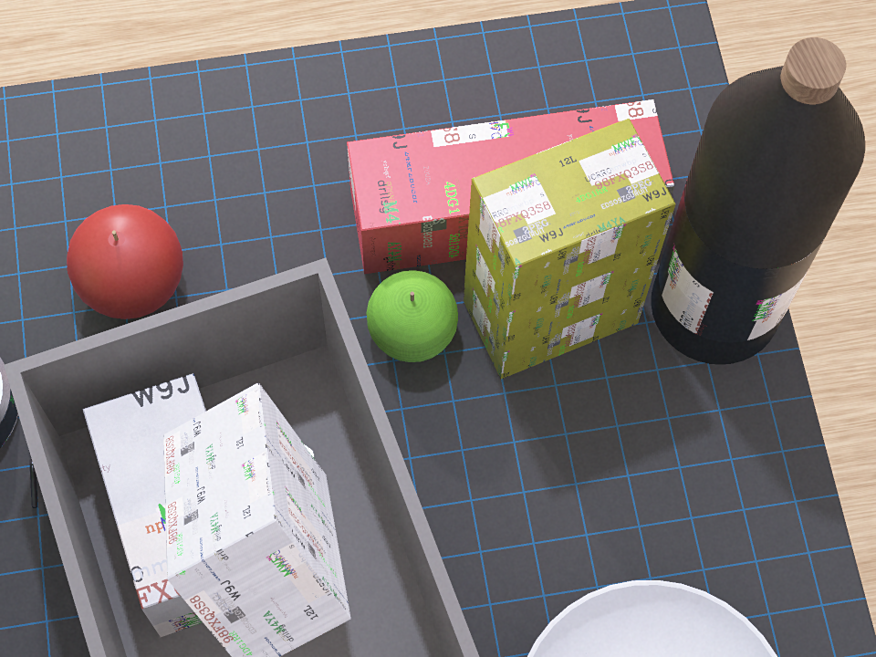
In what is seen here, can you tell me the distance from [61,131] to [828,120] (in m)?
0.560

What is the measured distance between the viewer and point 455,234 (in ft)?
3.658

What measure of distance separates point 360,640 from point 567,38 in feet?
1.507

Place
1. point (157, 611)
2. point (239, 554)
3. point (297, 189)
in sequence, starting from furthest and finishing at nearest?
point (297, 189), point (157, 611), point (239, 554)

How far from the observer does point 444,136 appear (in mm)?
1112

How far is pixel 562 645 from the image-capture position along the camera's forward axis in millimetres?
1033

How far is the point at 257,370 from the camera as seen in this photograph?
3.671 feet

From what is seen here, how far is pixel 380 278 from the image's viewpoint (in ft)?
3.769

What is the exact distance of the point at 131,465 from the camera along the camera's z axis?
1.011m

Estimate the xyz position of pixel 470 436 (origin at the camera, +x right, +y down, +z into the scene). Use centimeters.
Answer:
(2.1, 7.1, 110.7)

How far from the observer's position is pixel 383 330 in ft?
3.564

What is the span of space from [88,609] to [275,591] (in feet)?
0.453

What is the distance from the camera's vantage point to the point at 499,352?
1091 millimetres

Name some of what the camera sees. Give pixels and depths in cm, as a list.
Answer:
- bottle (757, 204): 91.6 cm

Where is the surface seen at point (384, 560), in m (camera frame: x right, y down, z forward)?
(-0.034, 0.147, 1.071)

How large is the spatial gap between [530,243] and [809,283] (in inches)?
36.30

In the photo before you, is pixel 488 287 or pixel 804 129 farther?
pixel 488 287
